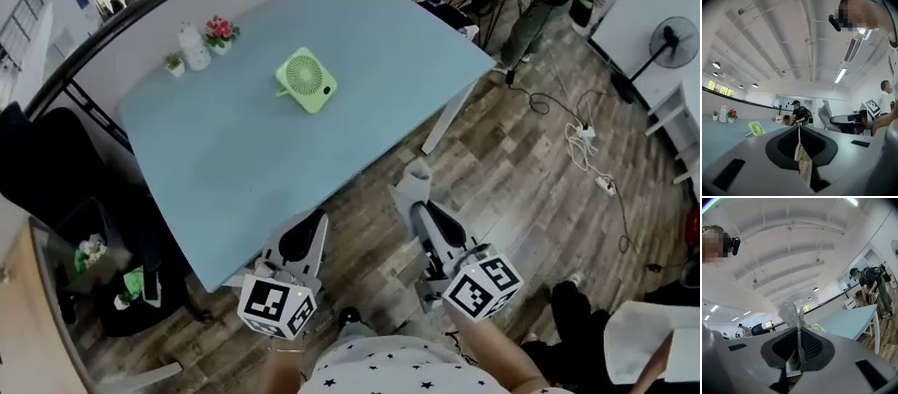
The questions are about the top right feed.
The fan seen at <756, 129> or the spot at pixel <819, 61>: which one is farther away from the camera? the spot at pixel <819, 61>
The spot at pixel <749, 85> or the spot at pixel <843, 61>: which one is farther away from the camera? the spot at pixel <749, 85>
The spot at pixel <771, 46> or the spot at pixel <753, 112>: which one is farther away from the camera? the spot at pixel <771, 46>
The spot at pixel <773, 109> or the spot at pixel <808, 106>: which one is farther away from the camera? the spot at pixel <808, 106>
